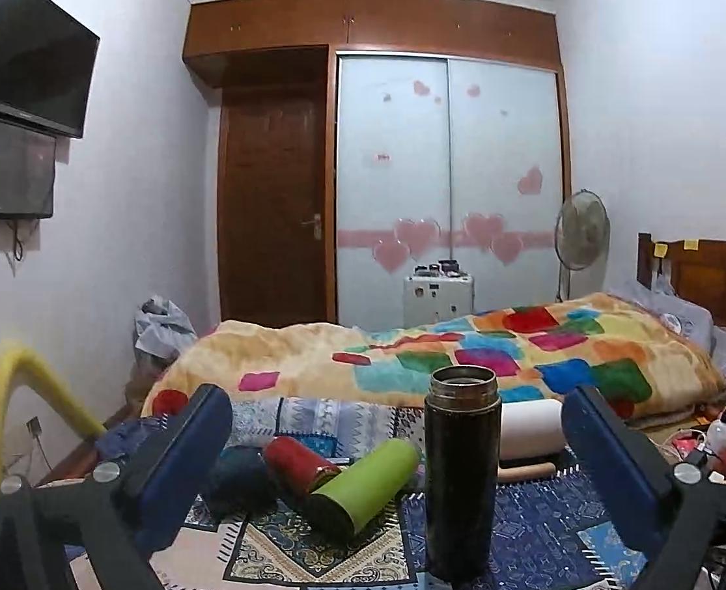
Okay, how far behind the point at (416, 36) does the point at (211, 322) sit, in m? 0.9 m
So which is further, the point at (217, 137) or the point at (416, 266)? the point at (217, 137)
How far off is the point at (552, 494) from whoever took this picture, in m? 0.4 m
In terms of distance from the camera, does the point at (292, 329) exceed the point at (296, 366)? Yes or no? yes
How far is the point at (416, 266) from the point at (211, 322), in m? 1.7 m
